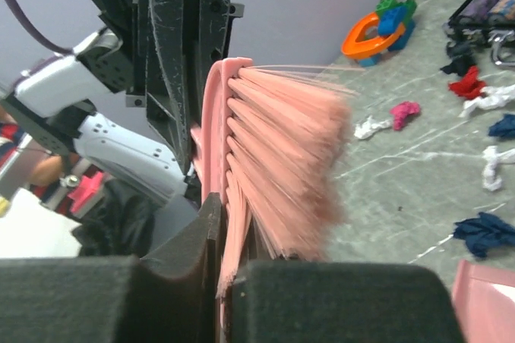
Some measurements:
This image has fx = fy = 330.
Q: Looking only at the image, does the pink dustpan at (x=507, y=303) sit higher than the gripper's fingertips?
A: No.
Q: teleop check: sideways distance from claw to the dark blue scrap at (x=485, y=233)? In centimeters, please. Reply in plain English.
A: About 25 centimeters to the right.
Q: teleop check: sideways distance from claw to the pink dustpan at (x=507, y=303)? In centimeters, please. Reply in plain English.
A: About 24 centimeters to the right.
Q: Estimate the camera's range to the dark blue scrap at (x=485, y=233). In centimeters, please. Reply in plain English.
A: Somewhere near 33 centimeters.
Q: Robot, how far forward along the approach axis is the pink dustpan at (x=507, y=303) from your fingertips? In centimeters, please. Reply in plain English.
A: 1 centimeter forward.
